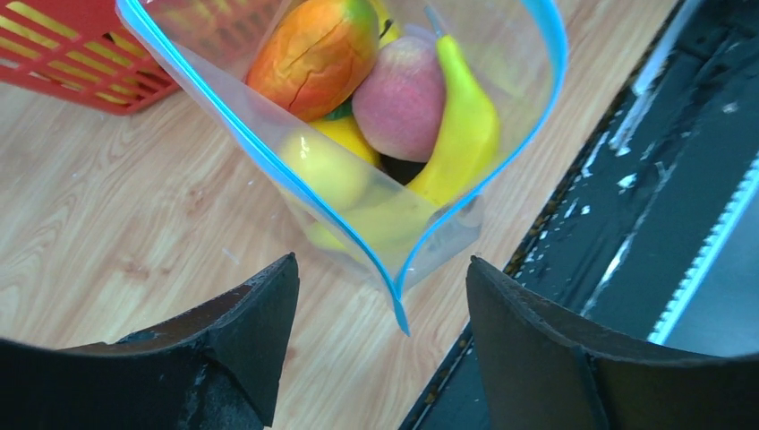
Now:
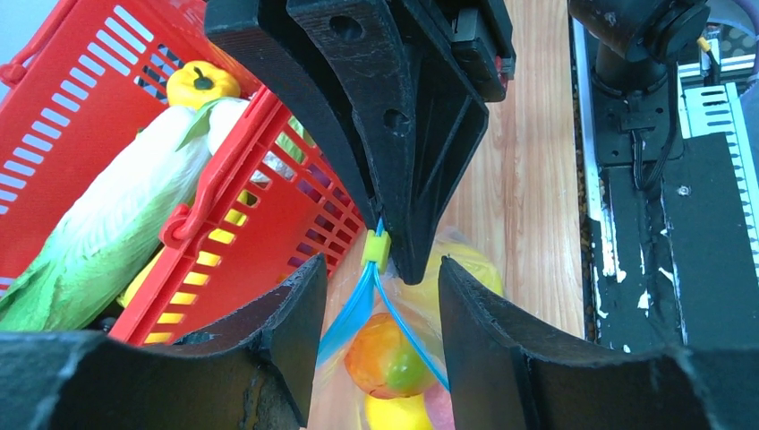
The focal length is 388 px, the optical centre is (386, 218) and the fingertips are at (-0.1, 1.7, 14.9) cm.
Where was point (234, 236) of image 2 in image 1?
out of view
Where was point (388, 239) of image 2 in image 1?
out of view
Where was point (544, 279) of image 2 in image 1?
[556, 119]
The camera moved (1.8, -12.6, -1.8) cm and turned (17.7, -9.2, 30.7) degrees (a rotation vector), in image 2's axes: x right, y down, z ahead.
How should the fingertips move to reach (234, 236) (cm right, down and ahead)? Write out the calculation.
Same point in image 1: out of view, so can't triangulate
Depth ≈ 27.0 cm
Right of the camera = (x - centre x) · depth / focal length = (234 - 386) · 27.0 / 388 = -10.6 cm
Down from the camera = (y - centre y) · depth / focal length = (236 - 218) · 27.0 / 388 = 1.3 cm
From the fingertips = (right, down, depth) - fingertips = (-10.6, 1.3, 27.0) - (-0.1, 1.7, 14.9) = (-10.5, -0.4, 12.1) cm
If I closed now, would that point be between the fingertips? no
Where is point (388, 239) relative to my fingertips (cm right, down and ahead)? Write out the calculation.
Same point in image 1: out of view, so can't triangulate
Depth ≈ 14.6 cm
Right of the camera = (x - centre x) · depth / focal length = (388 - 386) · 14.6 / 388 = 0.1 cm
Down from the camera = (y - centre y) · depth / focal length = (239 - 218) · 14.6 / 388 = 0.8 cm
From the fingertips = (right, down, depth) - fingertips = (0.1, 0.8, 14.6) - (-0.1, 1.7, 14.9) = (0.2, -0.9, -0.3) cm
If I closed now, would that point be between the fingertips? maybe
